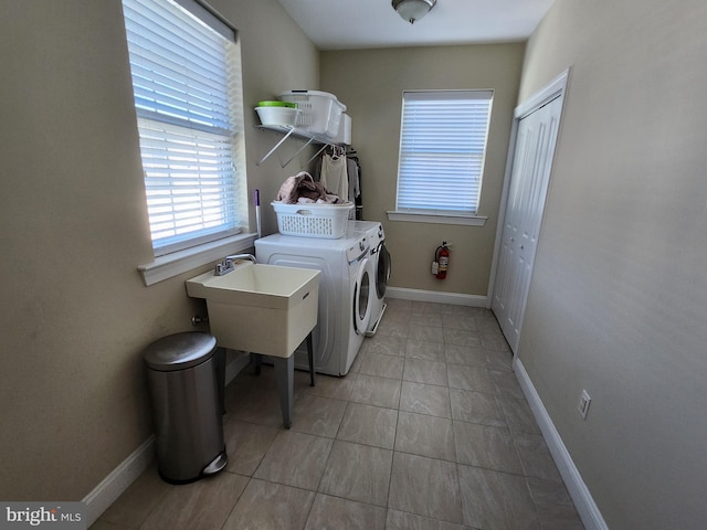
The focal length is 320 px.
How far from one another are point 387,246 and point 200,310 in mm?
2272

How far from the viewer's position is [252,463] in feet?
5.02

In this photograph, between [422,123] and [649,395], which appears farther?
[422,123]

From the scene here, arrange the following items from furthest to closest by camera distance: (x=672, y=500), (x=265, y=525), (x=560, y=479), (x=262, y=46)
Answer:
(x=262, y=46), (x=560, y=479), (x=265, y=525), (x=672, y=500)

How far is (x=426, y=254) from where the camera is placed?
3.53m

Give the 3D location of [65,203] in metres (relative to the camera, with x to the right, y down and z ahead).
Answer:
(-0.96, -0.20, 1.05)

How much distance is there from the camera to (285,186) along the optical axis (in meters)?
2.21

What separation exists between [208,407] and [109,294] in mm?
624

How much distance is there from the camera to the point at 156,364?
126 centimetres

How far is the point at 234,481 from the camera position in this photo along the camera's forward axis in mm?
1434

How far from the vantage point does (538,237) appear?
6.98 ft

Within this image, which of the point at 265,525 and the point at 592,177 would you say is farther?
the point at 592,177

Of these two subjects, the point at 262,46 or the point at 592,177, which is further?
the point at 262,46

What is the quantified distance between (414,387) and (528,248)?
132 centimetres

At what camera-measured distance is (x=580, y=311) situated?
152 cm

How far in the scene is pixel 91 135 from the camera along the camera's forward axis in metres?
1.12

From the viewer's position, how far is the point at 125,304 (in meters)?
1.31

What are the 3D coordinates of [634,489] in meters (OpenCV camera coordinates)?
(0.95, 0.76, 1.07)

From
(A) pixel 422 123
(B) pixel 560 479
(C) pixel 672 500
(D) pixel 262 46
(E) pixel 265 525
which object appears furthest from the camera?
(A) pixel 422 123

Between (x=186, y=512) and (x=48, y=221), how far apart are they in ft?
4.01

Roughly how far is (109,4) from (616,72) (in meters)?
2.05

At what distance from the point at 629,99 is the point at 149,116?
2043 mm

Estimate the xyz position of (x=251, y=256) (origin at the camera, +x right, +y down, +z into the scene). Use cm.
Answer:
(-64, -5, 199)
